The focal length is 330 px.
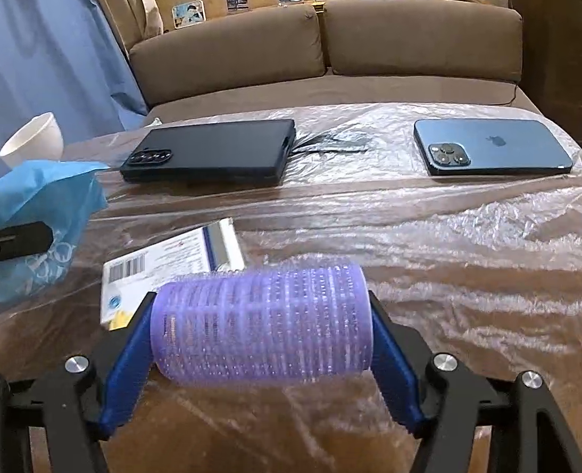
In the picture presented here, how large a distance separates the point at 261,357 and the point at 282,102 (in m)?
1.247

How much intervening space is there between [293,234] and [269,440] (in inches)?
4.80

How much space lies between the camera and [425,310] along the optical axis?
0.521 ft

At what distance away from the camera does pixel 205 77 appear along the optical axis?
1.339 meters

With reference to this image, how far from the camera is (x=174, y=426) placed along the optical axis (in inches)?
5.44

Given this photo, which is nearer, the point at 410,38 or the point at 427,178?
the point at 427,178

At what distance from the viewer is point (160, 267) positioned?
7.22 inches

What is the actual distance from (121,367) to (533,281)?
0.663 feet

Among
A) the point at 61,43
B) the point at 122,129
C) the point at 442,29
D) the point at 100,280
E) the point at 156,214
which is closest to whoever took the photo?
the point at 100,280

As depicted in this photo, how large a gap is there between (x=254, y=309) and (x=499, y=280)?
0.478 ft

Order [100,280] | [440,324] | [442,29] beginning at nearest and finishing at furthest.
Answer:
[440,324]
[100,280]
[442,29]

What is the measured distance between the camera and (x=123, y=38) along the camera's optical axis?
1237 mm

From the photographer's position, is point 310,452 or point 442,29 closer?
point 310,452

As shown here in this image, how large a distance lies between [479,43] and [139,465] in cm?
156.6

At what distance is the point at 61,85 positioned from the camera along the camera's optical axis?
3.041 feet

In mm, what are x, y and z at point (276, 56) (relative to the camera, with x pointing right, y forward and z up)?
(-48, 1245, 761)

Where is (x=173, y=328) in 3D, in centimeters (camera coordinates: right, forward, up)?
(-3.4, 8.9, -2.7)

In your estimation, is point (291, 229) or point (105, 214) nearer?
point (291, 229)

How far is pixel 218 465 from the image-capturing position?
12.4 cm

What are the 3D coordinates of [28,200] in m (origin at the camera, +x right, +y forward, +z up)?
(-0.137, 0.132, 0.017)

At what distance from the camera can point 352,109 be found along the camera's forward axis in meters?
0.291

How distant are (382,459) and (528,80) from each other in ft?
5.387

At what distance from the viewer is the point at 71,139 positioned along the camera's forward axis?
101.8cm
